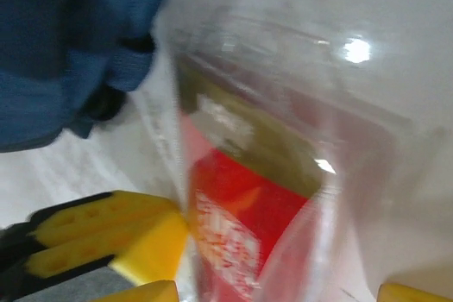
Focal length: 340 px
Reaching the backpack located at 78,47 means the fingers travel 61 millimetres left, 63 millimetres up and 37 millimetres forward.
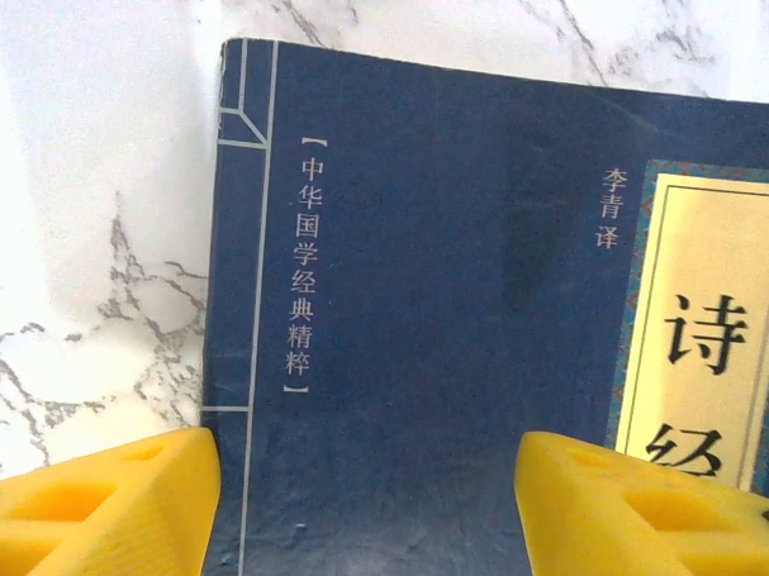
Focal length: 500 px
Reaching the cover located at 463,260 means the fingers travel 17 millimetres right, 35 millimetres up and 15 millimetres forward.
